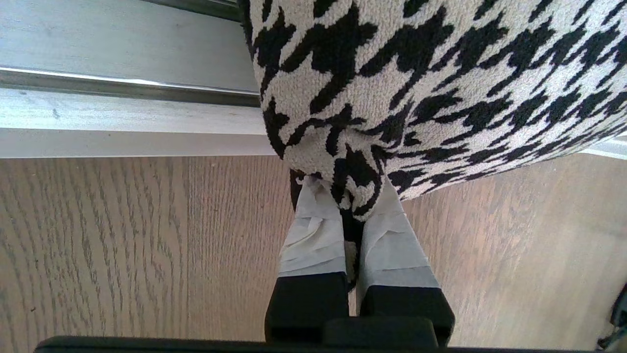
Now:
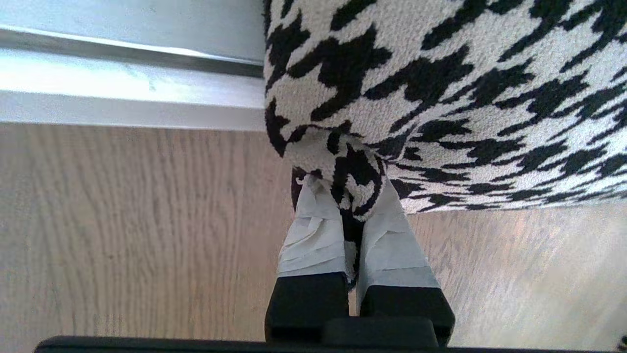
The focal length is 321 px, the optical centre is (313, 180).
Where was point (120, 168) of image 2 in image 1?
[41, 208]
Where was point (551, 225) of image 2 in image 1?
[511, 234]
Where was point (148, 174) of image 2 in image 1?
[75, 212]
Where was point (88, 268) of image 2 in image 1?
out of view
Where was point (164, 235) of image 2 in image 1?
[98, 278]
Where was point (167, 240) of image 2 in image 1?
[103, 284]
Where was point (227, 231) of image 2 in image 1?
[172, 267]
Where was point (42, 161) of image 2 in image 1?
out of view
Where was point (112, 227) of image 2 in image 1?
[34, 274]
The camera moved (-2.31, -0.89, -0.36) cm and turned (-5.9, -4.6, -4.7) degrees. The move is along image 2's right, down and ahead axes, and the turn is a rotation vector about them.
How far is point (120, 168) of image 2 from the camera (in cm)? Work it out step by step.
Same point in image 1: (41, 208)
Lens distortion: small
Without the rotation = (41, 208) rotated by (5.9, 4.6, 4.7) degrees = (83, 154)
Parallax in x = 83 - 120 = -37 px
Pixels from centre = 83 - 313 = -230 px
Depth = (focal length × move right - pixels from centre × move ahead) / parallax = (321 × (-2.31) - (-230) × (-0.36)) / (-37) = (-741.51 - 82.8) / (-37) = -824.31 / (-37) = 22.3 cm
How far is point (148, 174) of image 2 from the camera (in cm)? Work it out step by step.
Same point in image 1: (75, 212)
Lens distortion: small
Without the rotation = (75, 212) rotated by (5.9, 4.6, 4.7) degrees = (113, 161)
Parallax in x = 113 - 148 = -35 px
Pixels from centre = 113 - 313 = -200 px
Depth = (focal length × move right - pixels from centre × move ahead) / parallax = (321 × (-2.31) - (-200) × (-0.36)) / (-35) = (-741.51 - 72) / (-35) = -813.51 / (-35) = 23.2 cm
